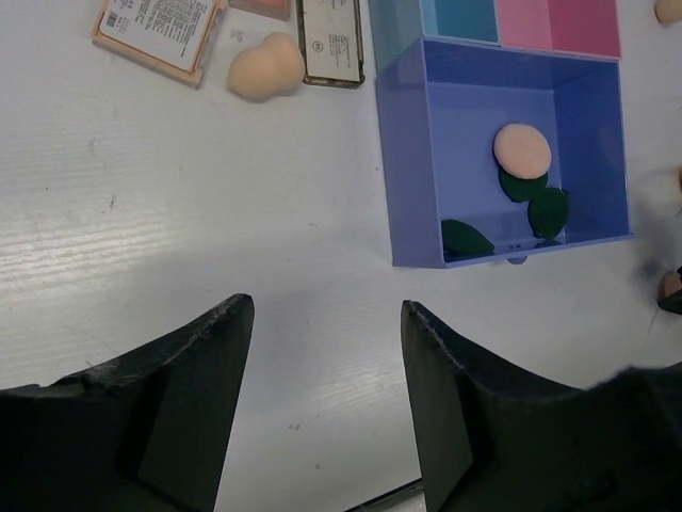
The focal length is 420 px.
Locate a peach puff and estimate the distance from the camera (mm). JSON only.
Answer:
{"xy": [522, 149], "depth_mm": 401}

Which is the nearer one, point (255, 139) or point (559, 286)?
point (255, 139)

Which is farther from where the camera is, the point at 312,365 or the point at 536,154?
the point at 536,154

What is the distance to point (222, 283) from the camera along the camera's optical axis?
307 millimetres

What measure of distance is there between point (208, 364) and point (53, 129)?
0.25m

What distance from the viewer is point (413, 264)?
0.34 metres

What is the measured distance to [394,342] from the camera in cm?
36.7

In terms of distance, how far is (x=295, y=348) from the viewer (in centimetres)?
33.0

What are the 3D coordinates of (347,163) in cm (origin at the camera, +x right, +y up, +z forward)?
(0.6, 8.0, 35.0)

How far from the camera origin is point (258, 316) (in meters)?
0.32

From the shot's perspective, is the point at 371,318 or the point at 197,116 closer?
the point at 197,116

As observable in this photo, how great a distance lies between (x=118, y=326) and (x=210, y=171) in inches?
4.91

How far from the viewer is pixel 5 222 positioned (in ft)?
0.83

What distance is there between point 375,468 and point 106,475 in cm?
33.7

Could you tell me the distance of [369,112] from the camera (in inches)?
14.11

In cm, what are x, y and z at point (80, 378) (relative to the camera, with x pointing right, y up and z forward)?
(-4.7, -2.2, 7.5)

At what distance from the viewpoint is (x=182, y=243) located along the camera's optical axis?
296mm

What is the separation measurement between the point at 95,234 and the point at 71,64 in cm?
11.1
